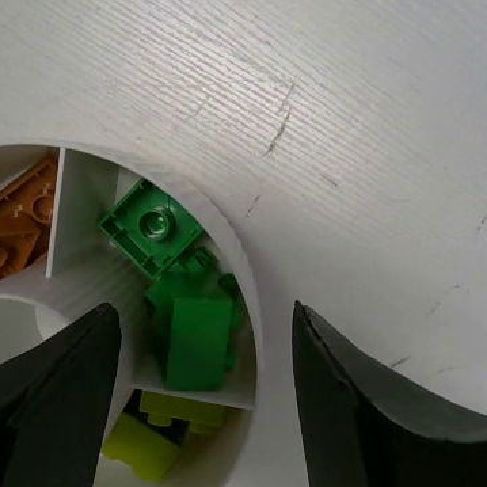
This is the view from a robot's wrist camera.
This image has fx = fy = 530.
Question: Is a left pan the correct fix for the green lego at pixel x=149, y=225 being off-centre?
Answer: yes

Question: Pushing the green lego at pixel x=149, y=225 leftward: does that bring it nearer the image centre?
Answer: no

